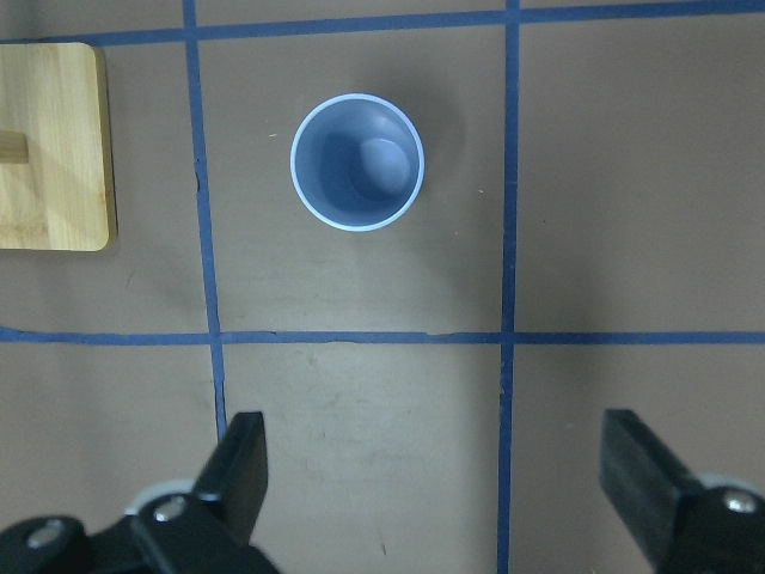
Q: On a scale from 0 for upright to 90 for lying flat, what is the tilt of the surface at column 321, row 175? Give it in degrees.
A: 6°
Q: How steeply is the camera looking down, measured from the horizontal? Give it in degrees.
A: 78°
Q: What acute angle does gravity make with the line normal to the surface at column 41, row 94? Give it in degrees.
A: 1°
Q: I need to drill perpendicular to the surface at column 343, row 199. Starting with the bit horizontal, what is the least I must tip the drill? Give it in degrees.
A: 9°
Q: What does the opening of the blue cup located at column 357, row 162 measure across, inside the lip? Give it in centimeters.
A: 7.4 cm
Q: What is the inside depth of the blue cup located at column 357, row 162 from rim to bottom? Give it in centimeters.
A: 9.7 cm
